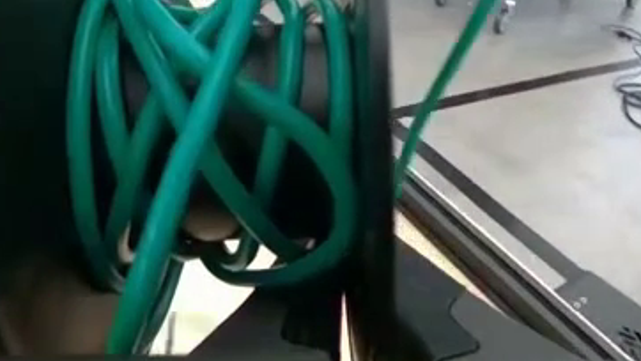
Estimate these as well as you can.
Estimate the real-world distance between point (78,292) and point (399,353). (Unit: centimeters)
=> about 5.3 cm
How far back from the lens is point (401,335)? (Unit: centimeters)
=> about 7.0 cm
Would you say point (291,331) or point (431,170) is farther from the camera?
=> point (431,170)
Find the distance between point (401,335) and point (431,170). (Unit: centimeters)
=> about 179.8 cm
